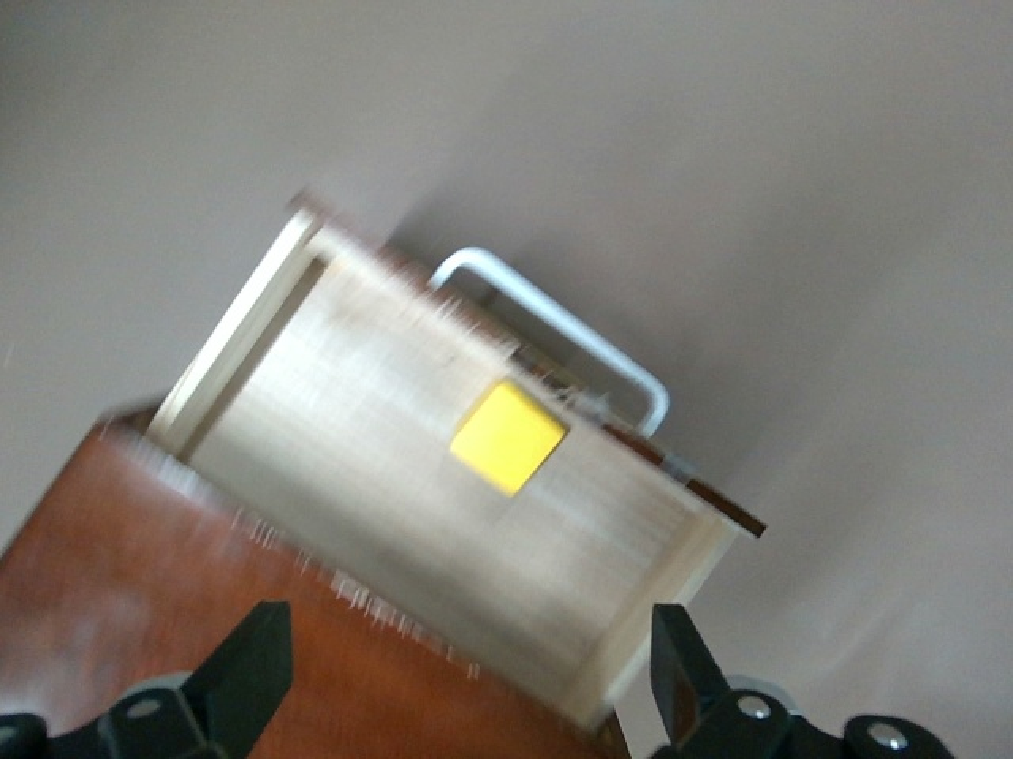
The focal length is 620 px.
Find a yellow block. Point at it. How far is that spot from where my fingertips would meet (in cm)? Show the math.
Where the fingertips would meet: at (472, 618), depth ≈ 16.4 cm
Yellow block: at (508, 434), depth ≈ 37.9 cm
Forward = object depth - fingertip depth = 37.9 - 16.4 = 21.5 cm
Right of the fingertips ≈ 0.9 cm
Down from the fingertips ≈ -3.3 cm
Distance = sqrt(forward^2 + right^2 + down^2) = sqrt(21.5^2 + 0.9^2 + (-3.3)^2) = 21.8 cm
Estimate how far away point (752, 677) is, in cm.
57.2
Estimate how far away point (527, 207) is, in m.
0.504
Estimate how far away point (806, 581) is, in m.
0.563
